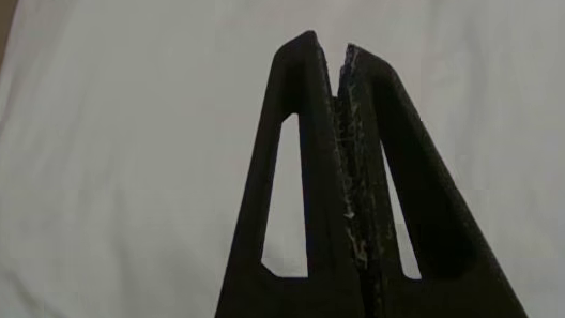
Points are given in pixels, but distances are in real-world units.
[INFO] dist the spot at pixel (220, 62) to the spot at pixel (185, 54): 3.1 centimeters
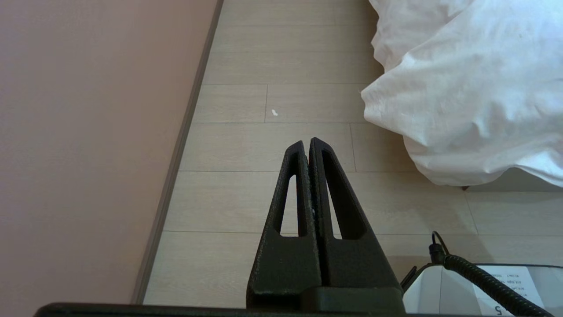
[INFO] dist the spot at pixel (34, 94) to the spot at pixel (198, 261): 51.5 centimeters
